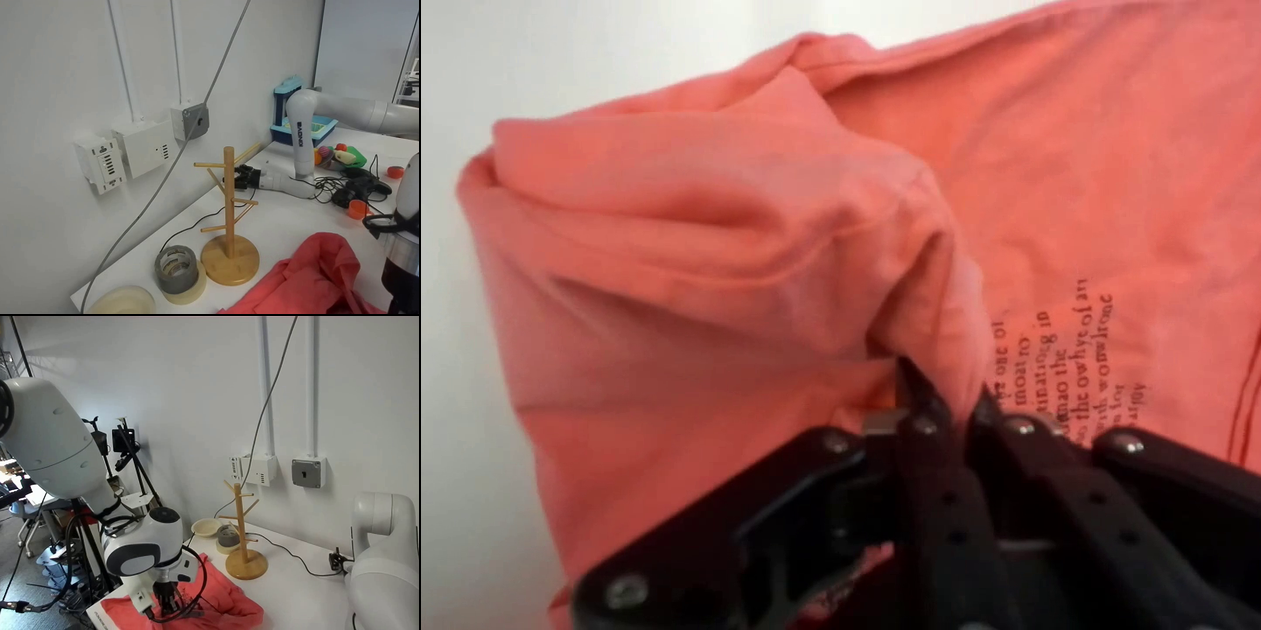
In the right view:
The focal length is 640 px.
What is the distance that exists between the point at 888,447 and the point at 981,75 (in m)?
0.148

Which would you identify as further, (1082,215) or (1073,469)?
(1082,215)

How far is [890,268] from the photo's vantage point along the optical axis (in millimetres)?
150

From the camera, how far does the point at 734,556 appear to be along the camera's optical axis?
0.092 m

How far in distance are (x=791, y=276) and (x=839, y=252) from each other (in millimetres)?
13

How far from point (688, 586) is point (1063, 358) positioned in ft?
0.645

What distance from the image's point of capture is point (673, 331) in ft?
0.535

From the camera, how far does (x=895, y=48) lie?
8.39 inches

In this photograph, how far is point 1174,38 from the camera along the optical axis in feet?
0.801

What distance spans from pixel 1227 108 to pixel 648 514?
25.6cm

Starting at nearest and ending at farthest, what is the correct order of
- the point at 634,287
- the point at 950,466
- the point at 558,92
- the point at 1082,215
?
the point at 950,466 → the point at 634,287 → the point at 558,92 → the point at 1082,215

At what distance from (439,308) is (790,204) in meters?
0.130

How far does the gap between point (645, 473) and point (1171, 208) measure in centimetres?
21.4

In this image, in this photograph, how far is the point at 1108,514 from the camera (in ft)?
0.312

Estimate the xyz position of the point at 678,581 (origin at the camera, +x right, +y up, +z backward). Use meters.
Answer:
(-0.022, -0.036, -0.086)

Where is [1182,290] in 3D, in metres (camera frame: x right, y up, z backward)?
(0.133, 0.009, -0.258)

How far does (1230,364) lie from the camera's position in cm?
27.5

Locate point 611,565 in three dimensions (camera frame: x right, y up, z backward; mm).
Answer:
(-32, -35, -89)

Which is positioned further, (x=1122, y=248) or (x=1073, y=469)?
(x=1122, y=248)

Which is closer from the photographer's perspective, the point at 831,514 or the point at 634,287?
the point at 831,514

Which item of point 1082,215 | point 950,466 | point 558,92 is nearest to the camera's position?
point 950,466

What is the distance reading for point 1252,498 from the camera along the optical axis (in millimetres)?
106

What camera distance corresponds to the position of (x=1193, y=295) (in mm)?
261
